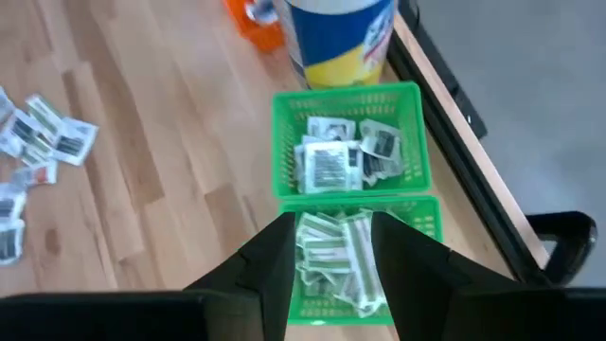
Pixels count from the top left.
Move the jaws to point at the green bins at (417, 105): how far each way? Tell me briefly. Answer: Move 9.8 centimetres right and 0.8 centimetres up.
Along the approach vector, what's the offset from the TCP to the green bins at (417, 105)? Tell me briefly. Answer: About 21.3 centimetres along the axis.
